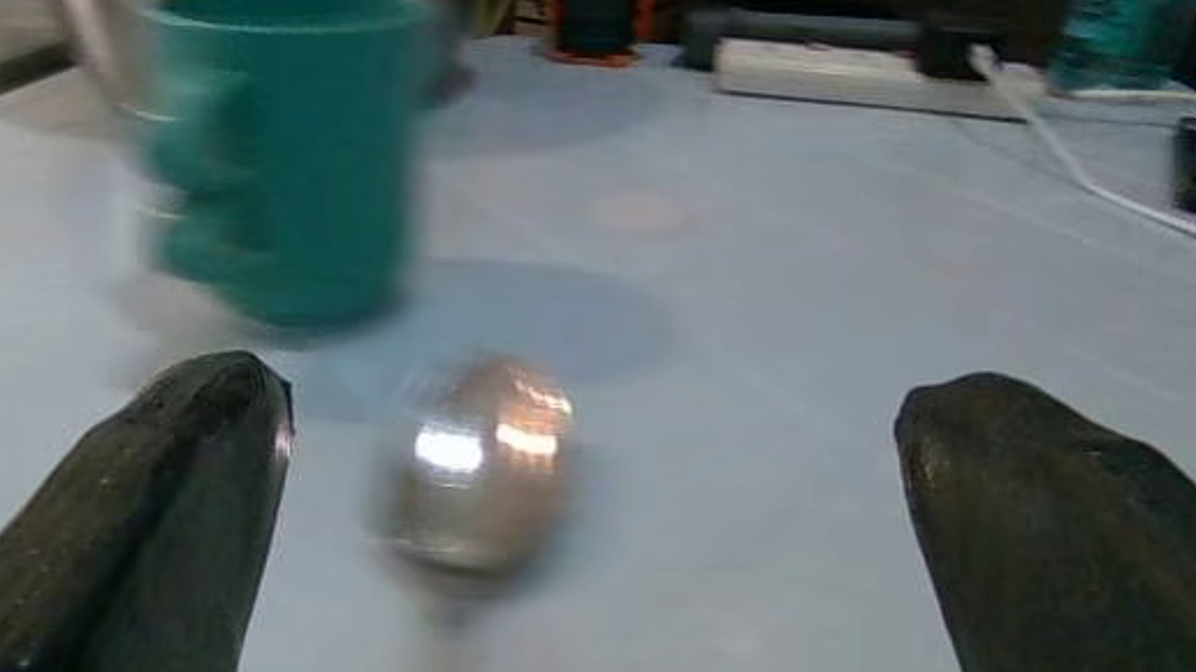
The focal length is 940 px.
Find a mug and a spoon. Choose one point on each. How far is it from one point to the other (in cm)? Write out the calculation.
Mug: at (253, 230), depth ~ 25.0 cm
Spoon: at (473, 501), depth ~ 20.6 cm
Offset across the image ~ 8.9 cm
Depth offset = 25.0 - 20.6 = 4.4 cm
Straight-line distance = sqrt(offset across the image**2 + depth offset**2) = sqrt(8.9**2 + 4.4**2) = 9.9 cm
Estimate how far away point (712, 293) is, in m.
0.338
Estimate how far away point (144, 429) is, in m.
0.076
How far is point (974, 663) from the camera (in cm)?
8.6
